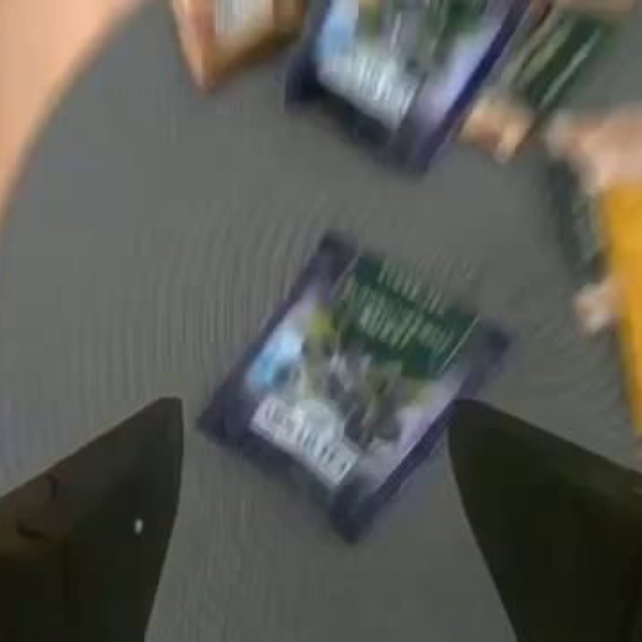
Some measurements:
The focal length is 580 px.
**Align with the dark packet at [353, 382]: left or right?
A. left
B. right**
B. right

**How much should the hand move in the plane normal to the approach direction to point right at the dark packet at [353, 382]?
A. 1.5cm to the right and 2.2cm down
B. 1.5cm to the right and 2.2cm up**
A. 1.5cm to the right and 2.2cm down

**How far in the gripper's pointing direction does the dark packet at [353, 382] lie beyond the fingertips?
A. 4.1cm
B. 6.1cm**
B. 6.1cm

